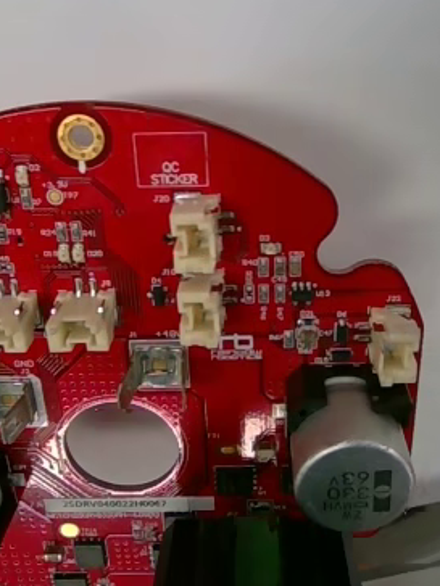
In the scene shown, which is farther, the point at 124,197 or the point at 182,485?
the point at 182,485

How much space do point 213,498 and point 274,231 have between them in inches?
1.96

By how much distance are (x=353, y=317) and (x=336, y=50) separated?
43 millimetres

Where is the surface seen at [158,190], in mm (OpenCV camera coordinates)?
(-9, -15, 89)

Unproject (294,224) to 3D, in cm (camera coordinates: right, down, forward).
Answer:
(1.1, -1.0, 9.2)

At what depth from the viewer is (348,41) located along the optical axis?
9.6 cm

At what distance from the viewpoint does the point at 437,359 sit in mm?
127

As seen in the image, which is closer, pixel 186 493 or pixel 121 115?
pixel 121 115

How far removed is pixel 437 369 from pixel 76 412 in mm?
71

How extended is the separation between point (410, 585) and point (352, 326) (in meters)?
0.074

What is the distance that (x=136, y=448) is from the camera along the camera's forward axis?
4.32 inches

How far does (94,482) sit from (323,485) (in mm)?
43

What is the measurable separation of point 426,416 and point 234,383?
0.053 m

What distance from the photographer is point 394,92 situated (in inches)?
3.96

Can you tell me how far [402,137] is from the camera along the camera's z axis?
0.104m

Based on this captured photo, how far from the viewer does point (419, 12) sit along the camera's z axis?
0.095 metres

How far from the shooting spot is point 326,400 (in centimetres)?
9.4

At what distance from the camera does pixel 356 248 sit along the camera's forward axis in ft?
0.374

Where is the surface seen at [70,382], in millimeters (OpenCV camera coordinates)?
(-24, 14, 103)

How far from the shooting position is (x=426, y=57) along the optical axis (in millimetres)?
98
